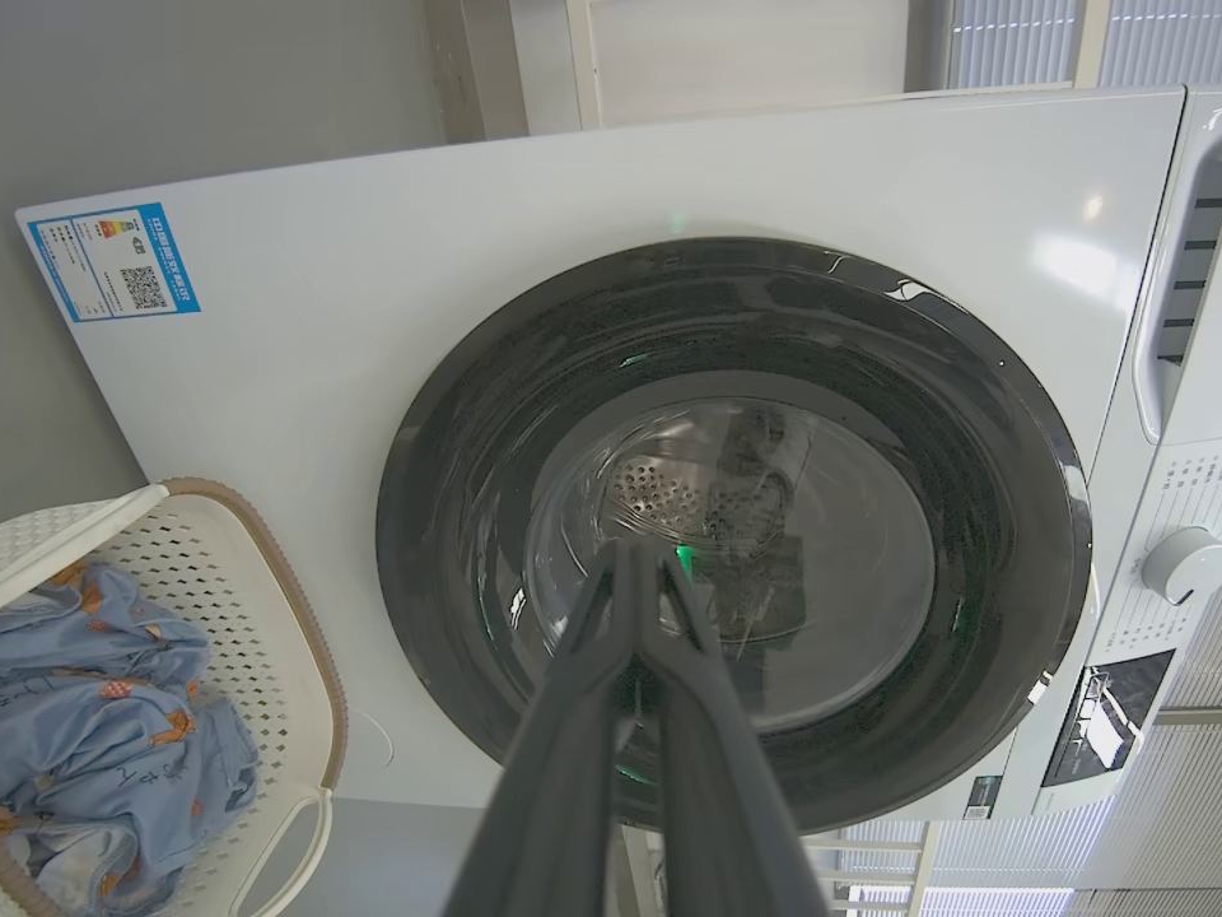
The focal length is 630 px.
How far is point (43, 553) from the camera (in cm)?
28.5
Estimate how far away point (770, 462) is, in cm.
43.6
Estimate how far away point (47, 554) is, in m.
0.283
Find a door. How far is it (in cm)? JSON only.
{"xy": [477, 511], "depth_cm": 39.4}
